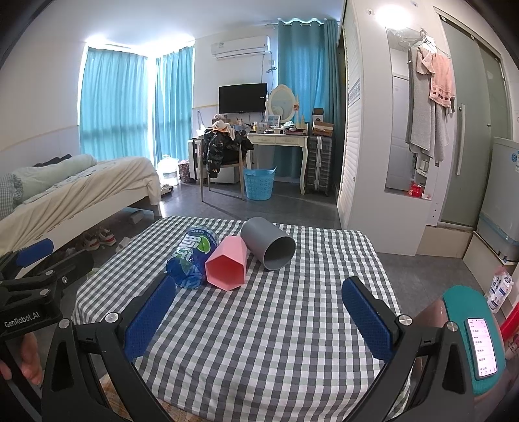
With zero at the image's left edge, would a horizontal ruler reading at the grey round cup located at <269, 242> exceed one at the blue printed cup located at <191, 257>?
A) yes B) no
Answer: A)
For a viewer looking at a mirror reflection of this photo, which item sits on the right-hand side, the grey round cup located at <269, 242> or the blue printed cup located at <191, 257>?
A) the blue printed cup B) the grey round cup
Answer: A)
